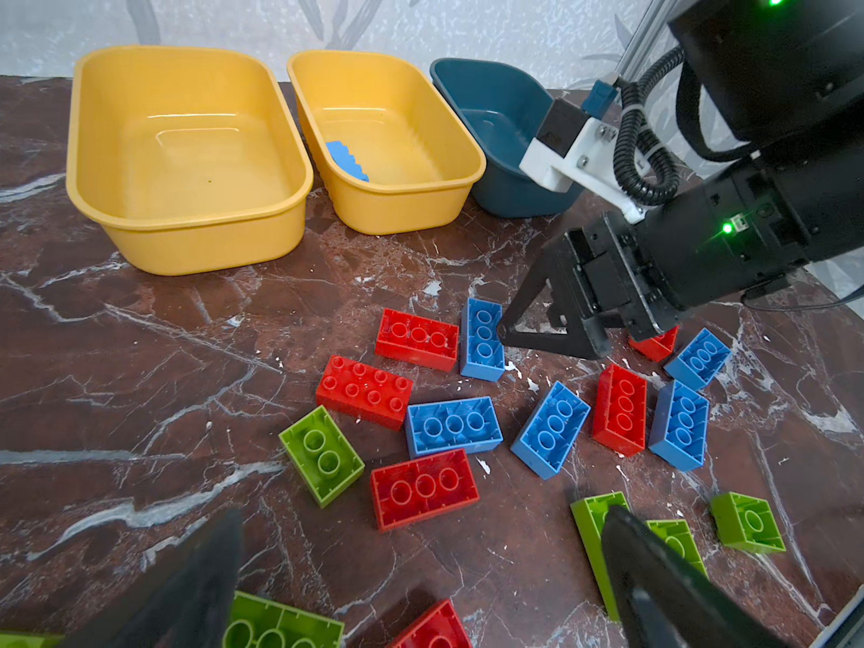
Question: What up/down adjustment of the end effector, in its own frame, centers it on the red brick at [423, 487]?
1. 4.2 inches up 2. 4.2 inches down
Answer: 2.

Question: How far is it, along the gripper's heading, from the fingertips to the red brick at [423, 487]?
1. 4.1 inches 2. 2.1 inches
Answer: 1.

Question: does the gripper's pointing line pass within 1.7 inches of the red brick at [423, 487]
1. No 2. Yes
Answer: 1.

